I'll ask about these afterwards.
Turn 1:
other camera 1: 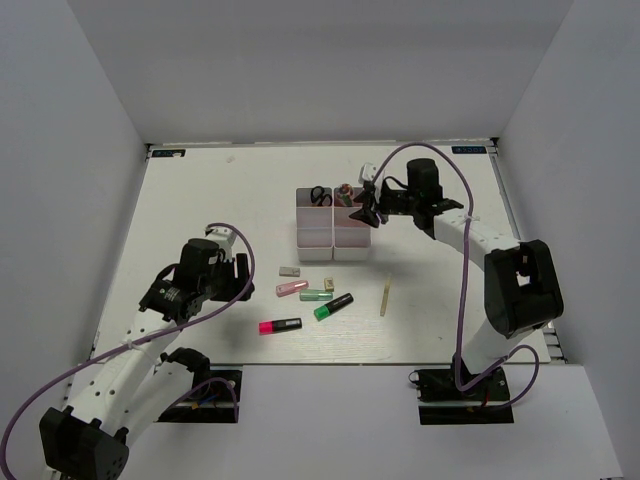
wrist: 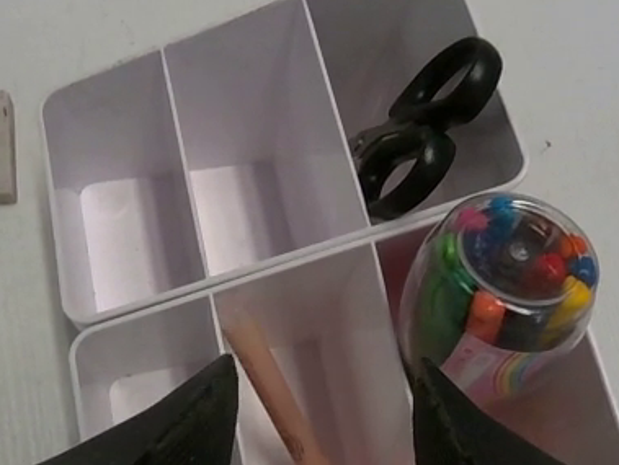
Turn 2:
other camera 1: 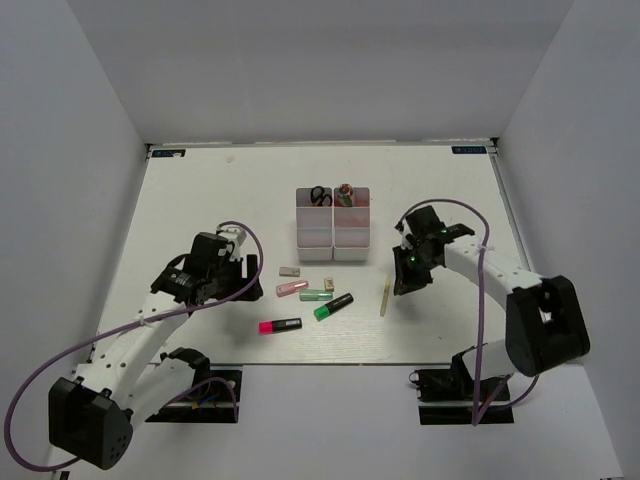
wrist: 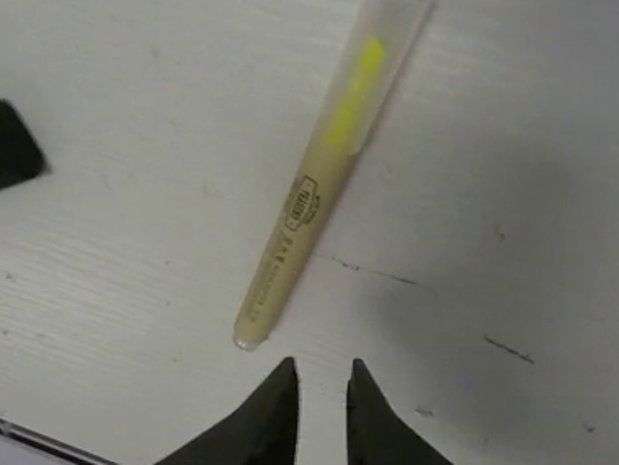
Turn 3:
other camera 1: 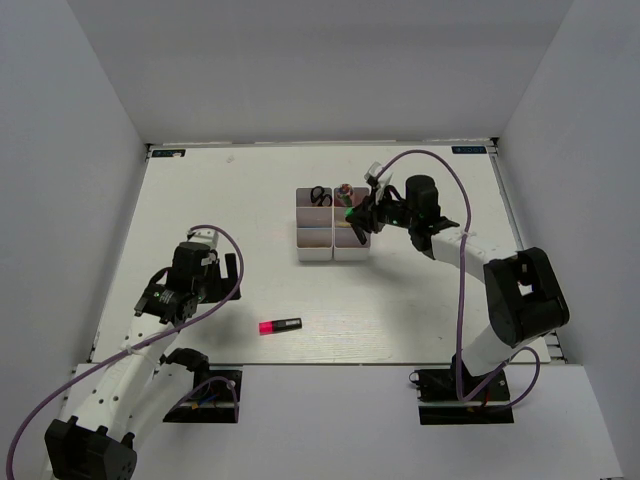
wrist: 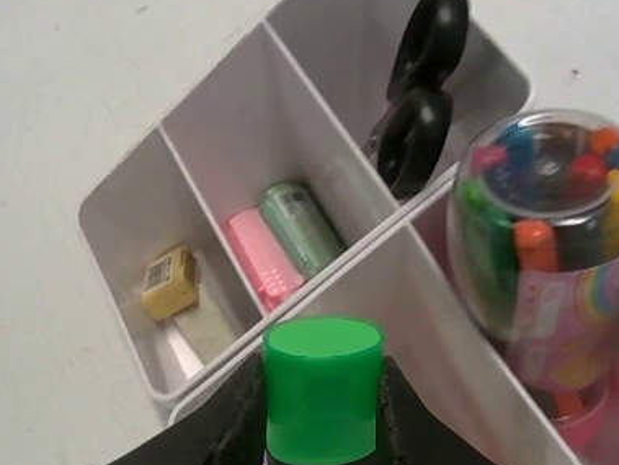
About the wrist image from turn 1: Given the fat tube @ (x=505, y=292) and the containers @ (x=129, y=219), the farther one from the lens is the containers.
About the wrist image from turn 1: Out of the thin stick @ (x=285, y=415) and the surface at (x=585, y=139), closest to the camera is the thin stick @ (x=285, y=415).
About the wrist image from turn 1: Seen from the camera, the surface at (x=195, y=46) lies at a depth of 246 mm.
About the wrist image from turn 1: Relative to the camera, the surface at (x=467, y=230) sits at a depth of 162 mm.
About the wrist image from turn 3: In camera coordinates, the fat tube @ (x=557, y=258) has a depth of 137 mm.
